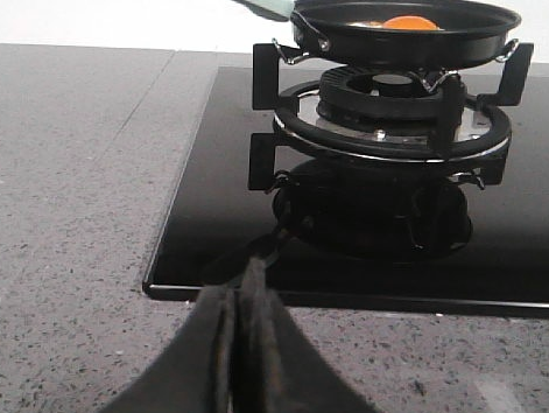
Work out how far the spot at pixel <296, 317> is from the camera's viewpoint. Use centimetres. 24.3
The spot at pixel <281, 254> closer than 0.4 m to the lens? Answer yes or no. yes
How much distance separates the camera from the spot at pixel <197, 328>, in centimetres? 9.3
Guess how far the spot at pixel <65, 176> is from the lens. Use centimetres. 36.0
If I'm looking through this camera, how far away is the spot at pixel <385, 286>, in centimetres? 26.0
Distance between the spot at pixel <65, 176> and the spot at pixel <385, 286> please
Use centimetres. 21.6
